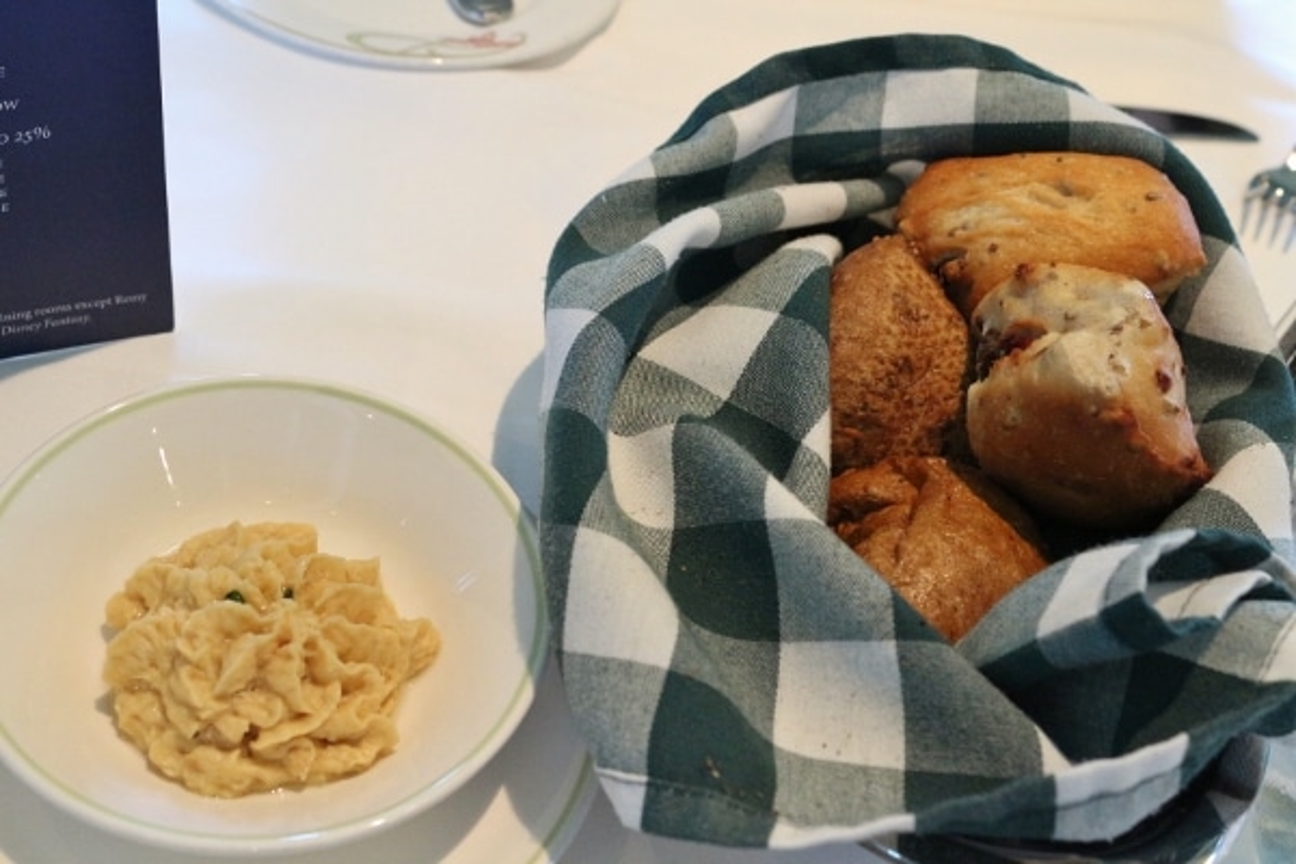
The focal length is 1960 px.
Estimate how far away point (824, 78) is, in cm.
60.0
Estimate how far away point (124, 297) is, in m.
0.59
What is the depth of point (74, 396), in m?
0.58
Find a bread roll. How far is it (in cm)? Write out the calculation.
Position in the image: (1048, 219)
Opposite edges: (897, 214), (1195, 225)
Apparent size = sqrt((1195 - 897)^2 + (225 - 214)^2) = 298 px
Real size ≈ 8.5 cm
Depth = focal length * real size / apparent size = 1960 * 8.5 / 298 = 55.9 cm
